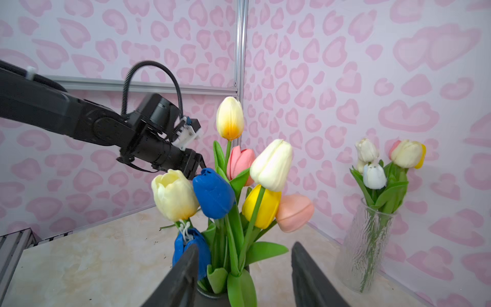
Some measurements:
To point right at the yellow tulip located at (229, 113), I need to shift 1.4 cm to the left and 4.0 cm up.
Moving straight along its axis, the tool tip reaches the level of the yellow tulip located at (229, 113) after 12.7 cm.
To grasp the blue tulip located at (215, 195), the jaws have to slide left.
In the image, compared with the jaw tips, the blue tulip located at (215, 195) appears higher.
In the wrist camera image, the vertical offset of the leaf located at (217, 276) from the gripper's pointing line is 8.2 cm down.
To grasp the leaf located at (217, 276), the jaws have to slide left.
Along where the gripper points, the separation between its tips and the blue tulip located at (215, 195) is 5.3 cm.
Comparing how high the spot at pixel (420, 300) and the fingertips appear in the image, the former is lower.
